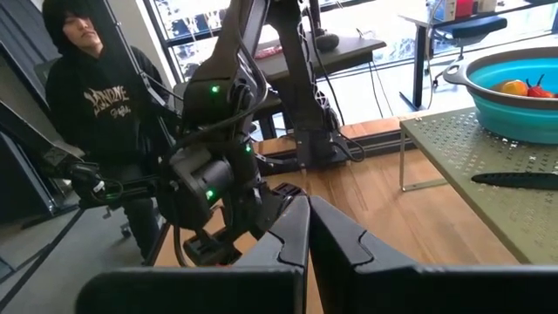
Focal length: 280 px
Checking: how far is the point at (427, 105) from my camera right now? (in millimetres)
2553 mm, roughly.
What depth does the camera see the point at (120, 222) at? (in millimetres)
1976 mm, roughly.
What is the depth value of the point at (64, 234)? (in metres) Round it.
1.99 m or so.
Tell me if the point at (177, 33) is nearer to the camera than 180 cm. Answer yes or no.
no
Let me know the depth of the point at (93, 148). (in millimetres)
It's about 1278 mm away.
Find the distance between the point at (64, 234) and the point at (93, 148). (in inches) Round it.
My estimate is 46 in.
